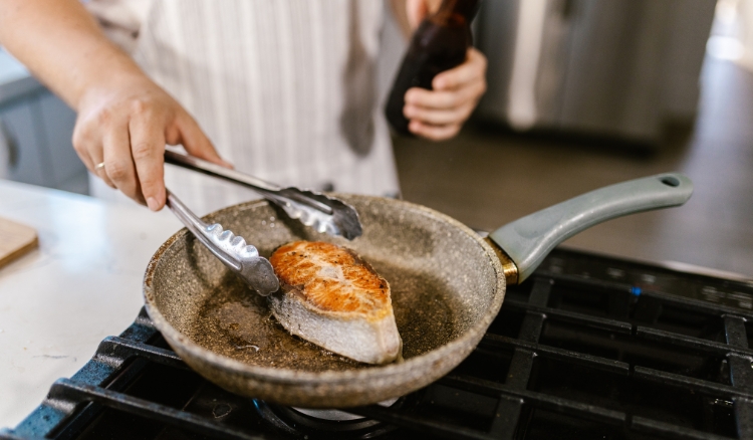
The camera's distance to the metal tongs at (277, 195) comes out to 664 mm.
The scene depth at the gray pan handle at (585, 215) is 614 mm.
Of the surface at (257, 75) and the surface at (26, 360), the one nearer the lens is the surface at (26, 360).
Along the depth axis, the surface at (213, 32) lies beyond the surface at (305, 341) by 280 mm.
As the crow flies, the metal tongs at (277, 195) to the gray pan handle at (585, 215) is 243 mm.
